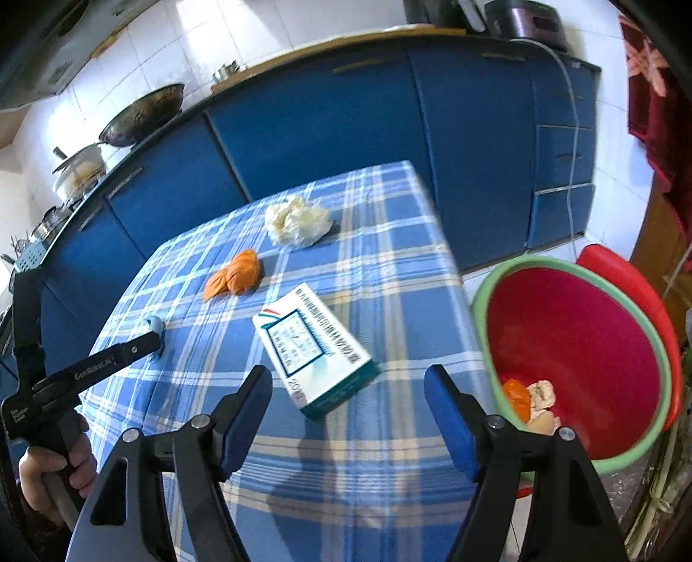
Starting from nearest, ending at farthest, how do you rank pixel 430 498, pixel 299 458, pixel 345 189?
1. pixel 430 498
2. pixel 299 458
3. pixel 345 189

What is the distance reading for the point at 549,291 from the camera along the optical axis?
260mm

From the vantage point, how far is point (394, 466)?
11.4 centimetres

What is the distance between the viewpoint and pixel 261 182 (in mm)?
564

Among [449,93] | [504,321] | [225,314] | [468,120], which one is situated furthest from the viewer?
[468,120]

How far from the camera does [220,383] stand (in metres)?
0.182

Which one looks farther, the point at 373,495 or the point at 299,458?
the point at 299,458

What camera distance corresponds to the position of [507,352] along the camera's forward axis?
1.059 ft

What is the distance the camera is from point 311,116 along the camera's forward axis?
47.4 cm

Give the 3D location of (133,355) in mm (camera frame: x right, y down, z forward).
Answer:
(-181, 47, 167)

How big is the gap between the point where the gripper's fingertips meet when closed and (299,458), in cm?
6.0

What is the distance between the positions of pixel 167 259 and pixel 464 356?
49.6cm

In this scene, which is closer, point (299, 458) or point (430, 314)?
point (299, 458)

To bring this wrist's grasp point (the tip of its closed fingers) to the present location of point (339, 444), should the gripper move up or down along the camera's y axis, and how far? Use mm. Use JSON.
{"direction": "down", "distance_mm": 43}

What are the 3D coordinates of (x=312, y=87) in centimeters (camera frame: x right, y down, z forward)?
(-7.4, -45.0, 42.8)

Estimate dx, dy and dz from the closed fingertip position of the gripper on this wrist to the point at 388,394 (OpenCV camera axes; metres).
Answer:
(0.023, 0.018, 0.014)

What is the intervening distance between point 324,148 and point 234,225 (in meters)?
0.301

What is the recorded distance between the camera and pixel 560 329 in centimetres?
27.6

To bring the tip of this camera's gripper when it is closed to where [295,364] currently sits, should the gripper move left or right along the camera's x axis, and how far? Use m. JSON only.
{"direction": "left", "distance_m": 0.031}

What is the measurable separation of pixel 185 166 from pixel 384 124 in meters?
0.480

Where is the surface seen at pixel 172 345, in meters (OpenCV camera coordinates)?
(-0.182, 0.047, 0.231)

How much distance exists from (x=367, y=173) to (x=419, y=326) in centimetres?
28.3

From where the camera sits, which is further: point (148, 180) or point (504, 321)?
point (148, 180)

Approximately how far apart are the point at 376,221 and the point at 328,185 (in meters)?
0.154

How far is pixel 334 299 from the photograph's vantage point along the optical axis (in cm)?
20.7

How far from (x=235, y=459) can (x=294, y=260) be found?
0.695 ft

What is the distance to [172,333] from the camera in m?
0.245
